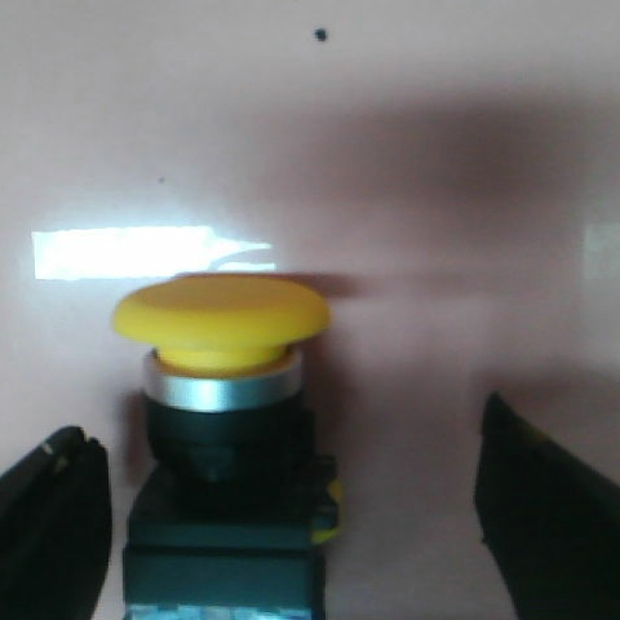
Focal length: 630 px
| the round yellow cap at (x=216, y=323) horizontal side vs hand | left |
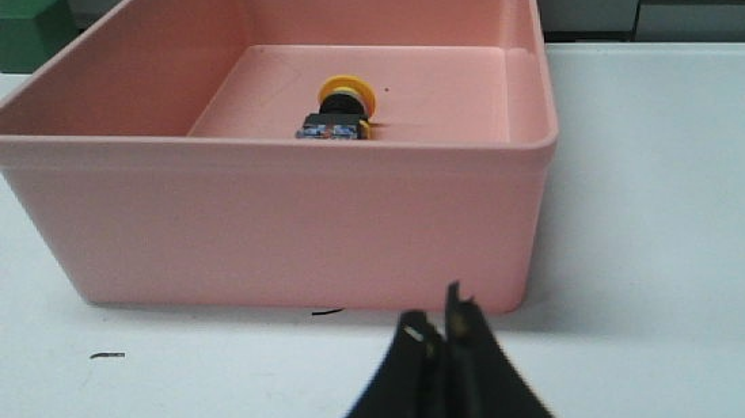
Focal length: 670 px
| the pink bin at (x=155, y=159) horizontal side vs hand | left |
